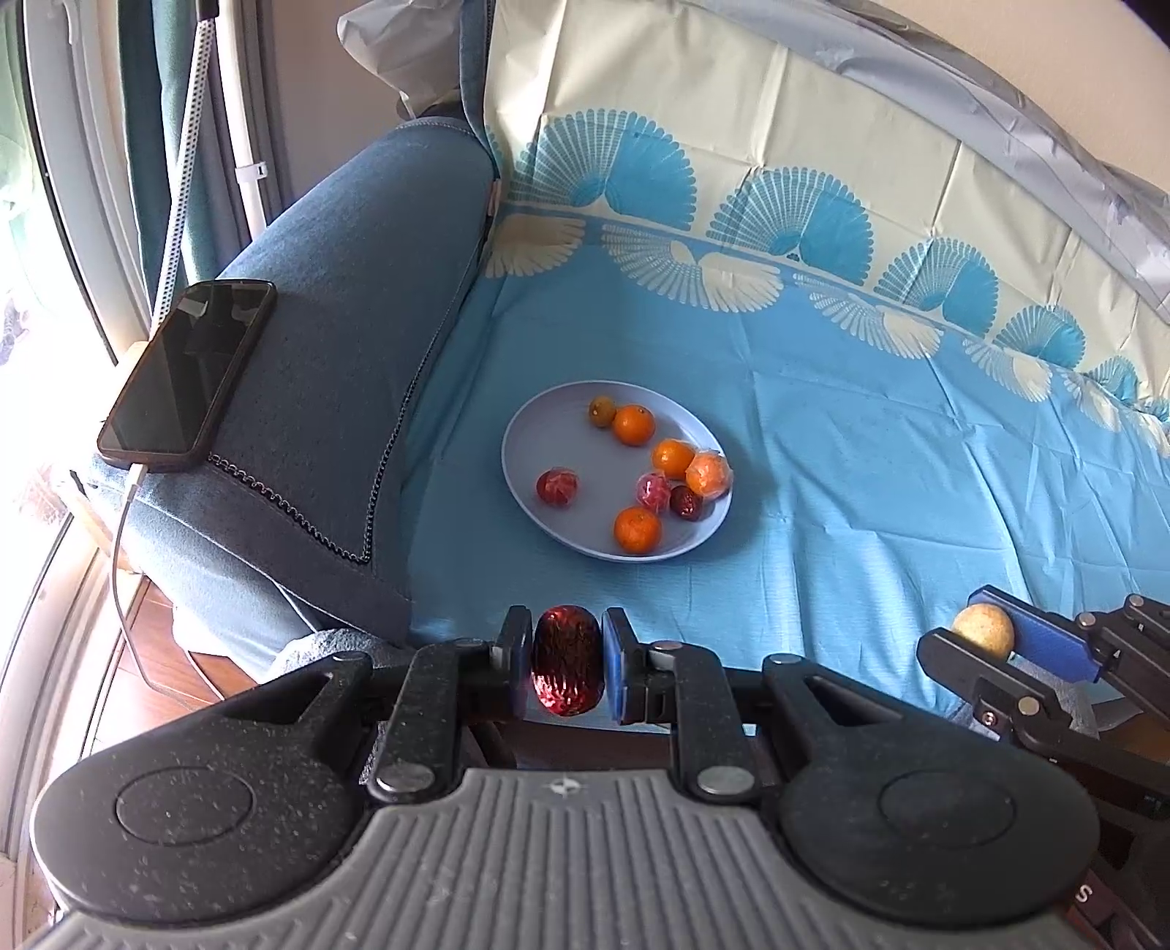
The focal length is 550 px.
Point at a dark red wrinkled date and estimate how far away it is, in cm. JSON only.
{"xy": [567, 671], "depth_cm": 13.1}
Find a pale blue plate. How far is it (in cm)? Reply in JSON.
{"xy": [541, 432], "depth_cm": 47.2}
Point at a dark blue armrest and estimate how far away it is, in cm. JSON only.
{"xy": [343, 308], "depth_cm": 35.4}
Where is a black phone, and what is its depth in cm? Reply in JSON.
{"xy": [191, 373], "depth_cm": 25.8}
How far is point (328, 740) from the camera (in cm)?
6.8
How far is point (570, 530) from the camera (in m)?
0.418
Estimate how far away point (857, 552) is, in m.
0.444
